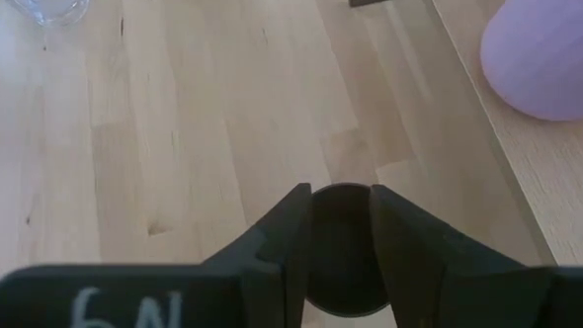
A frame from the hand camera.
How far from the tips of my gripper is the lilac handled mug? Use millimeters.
121 mm
